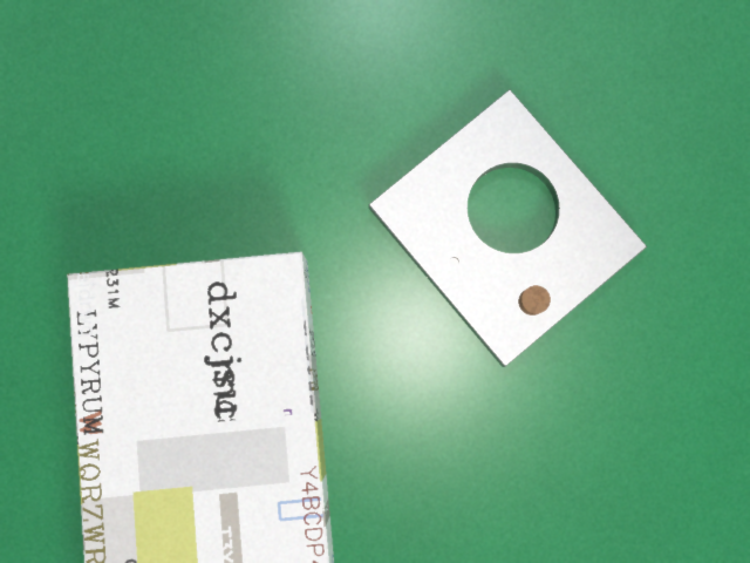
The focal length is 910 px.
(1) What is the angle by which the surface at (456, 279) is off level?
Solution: 0 deg
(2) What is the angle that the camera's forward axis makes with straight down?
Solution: 6 deg
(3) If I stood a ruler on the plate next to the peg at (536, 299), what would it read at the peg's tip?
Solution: 1 cm
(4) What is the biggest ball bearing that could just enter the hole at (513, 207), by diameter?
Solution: 4 cm
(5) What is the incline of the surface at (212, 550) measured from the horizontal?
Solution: 0 deg
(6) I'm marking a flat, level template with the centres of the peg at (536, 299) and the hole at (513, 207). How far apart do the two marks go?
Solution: 4 cm
